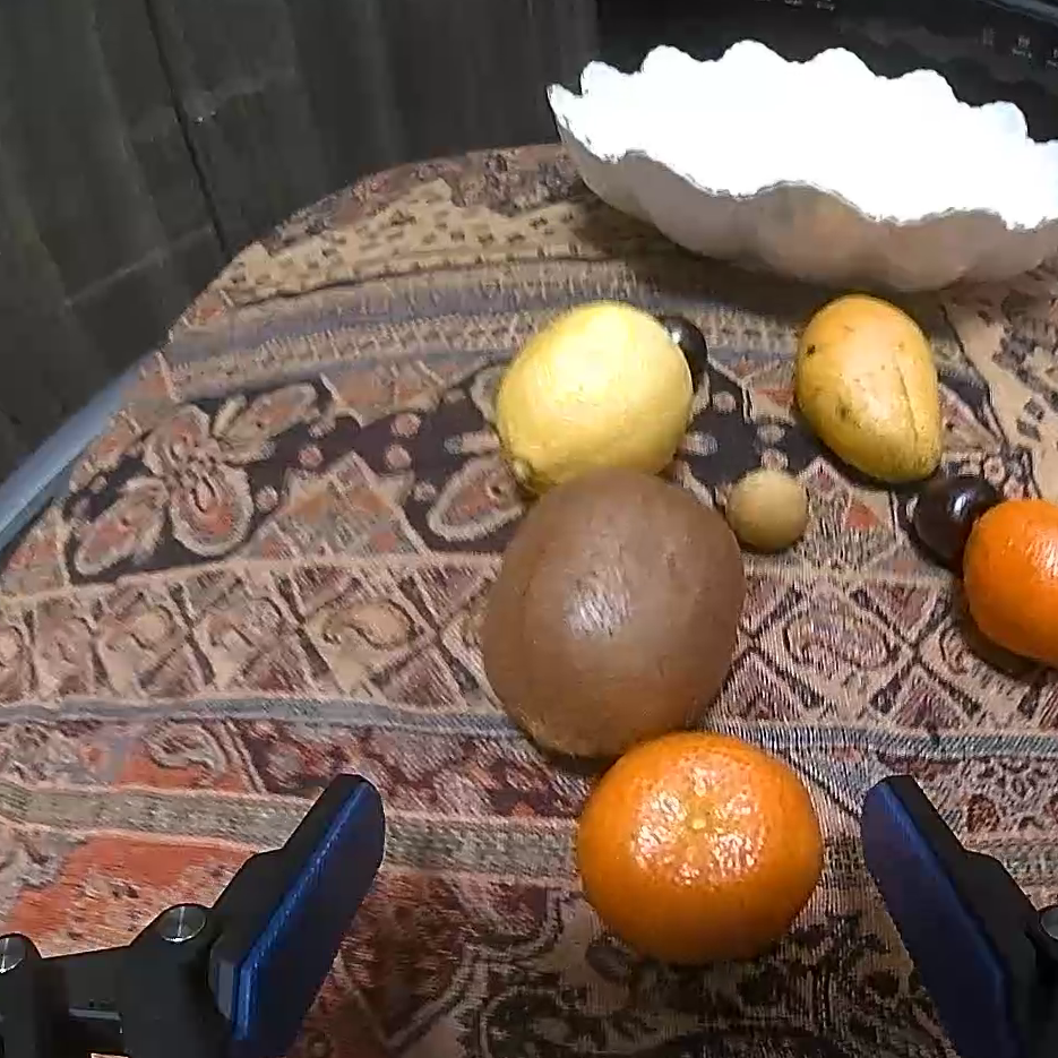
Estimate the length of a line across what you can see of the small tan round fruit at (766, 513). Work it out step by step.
Physical span ≈ 2.3 cm
Endpoints: (766, 469), (766, 553)
Apparent span = 553 - 469 = 84 px
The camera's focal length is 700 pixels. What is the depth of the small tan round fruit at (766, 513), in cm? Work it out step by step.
Depth = focal length * physical span / apparent span = 700 * 2.3 / 84 = 19.2 cm
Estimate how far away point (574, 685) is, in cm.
13.3
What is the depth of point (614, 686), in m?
0.13
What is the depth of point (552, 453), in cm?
17.7
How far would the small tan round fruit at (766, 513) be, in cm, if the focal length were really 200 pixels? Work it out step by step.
Depth = focal length * physical span / apparent span = 200 * 2.3 / 84 = 5.5 cm
